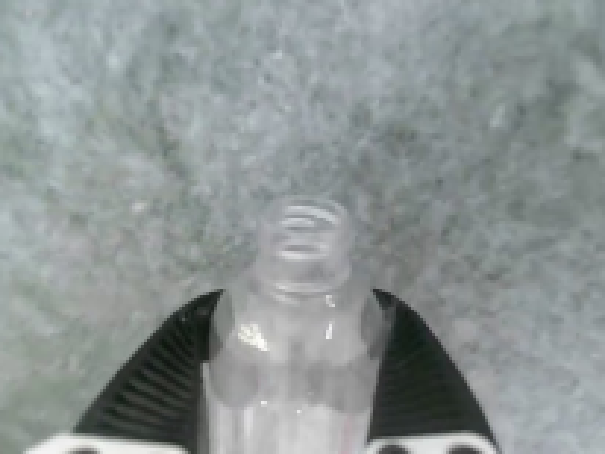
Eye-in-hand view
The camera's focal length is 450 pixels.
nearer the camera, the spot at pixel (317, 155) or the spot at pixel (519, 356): The spot at pixel (317, 155).
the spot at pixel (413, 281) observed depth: 136 mm.
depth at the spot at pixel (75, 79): 117 mm.
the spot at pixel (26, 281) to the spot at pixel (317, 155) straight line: 104 mm.
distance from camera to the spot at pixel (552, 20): 100 mm.
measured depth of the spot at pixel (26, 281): 148 mm.
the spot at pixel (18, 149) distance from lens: 128 mm.
